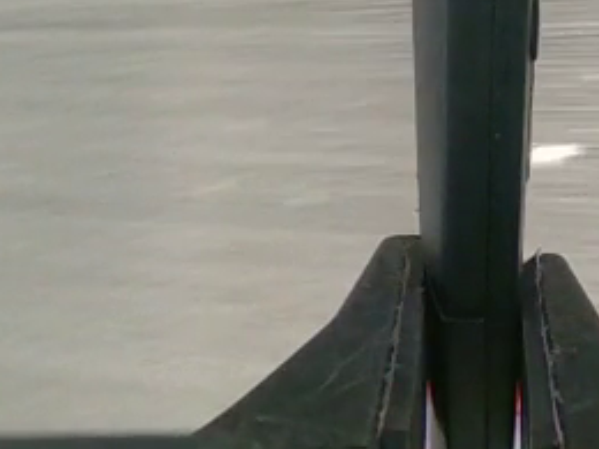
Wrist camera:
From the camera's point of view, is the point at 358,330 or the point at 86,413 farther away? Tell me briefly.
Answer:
Looks like the point at 86,413.
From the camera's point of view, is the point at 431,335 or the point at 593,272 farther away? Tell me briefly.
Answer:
Looks like the point at 593,272.
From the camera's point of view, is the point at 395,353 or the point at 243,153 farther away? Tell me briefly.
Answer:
Looks like the point at 243,153.
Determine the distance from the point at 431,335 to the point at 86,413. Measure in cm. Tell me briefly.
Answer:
I'd say 27.9 centimetres.
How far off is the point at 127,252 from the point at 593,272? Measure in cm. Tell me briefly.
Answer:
Best guess: 16.5 centimetres.
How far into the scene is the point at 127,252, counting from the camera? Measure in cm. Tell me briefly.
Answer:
Roughly 36.3 centimetres.
